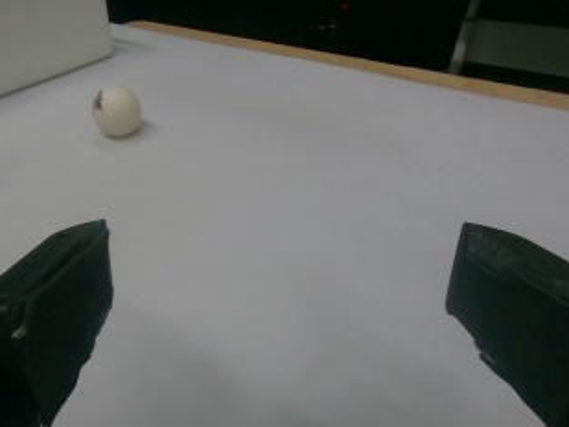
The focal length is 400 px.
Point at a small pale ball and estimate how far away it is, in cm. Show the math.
Position in the image: (116, 103)
Edge pixels: (92, 111), (140, 111)
Size in the image = 140 − 92 = 48 px
Actual size ≈ 3.7 cm
Distance from the camera = focal length × actual size ÷ size in the image = 400 × 3.7 ÷ 48 = 30.8 cm
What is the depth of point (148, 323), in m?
0.193
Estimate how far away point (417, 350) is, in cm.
17.7
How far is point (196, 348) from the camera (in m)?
0.182
